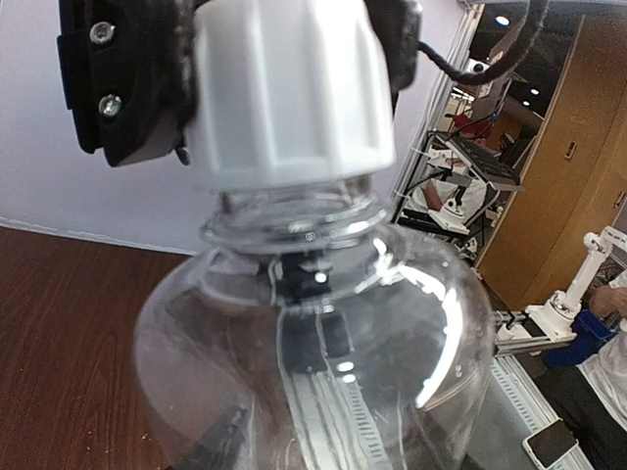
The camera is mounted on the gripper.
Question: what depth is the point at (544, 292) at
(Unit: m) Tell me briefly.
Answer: About 2.29 m.

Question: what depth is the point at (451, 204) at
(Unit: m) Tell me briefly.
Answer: About 1.32 m.

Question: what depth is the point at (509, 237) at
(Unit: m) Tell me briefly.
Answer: About 2.69 m.

